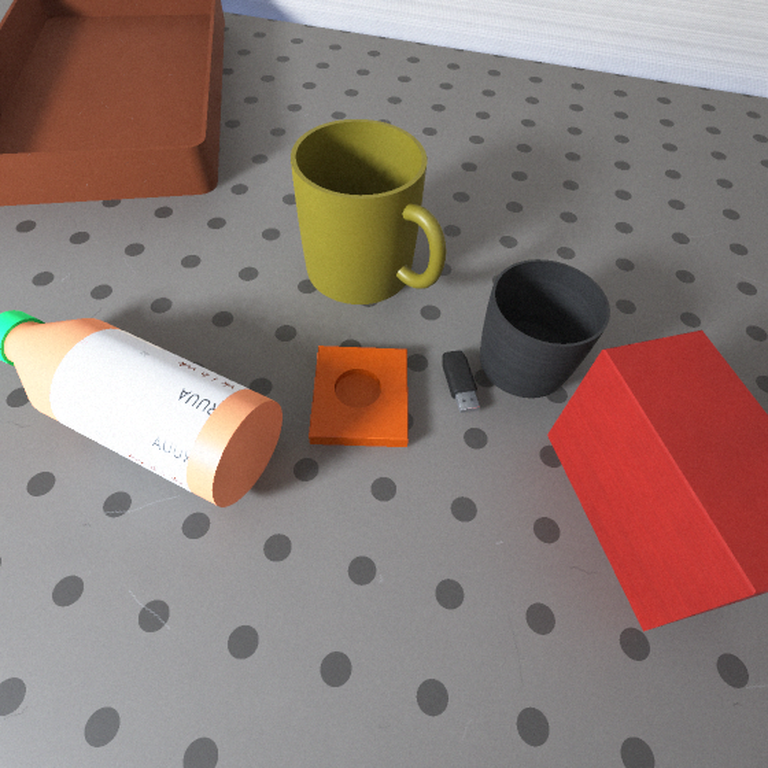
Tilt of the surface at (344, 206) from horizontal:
90°
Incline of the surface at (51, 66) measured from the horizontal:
0°
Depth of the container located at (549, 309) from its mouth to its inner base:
5 cm
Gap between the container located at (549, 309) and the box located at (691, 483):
2 cm
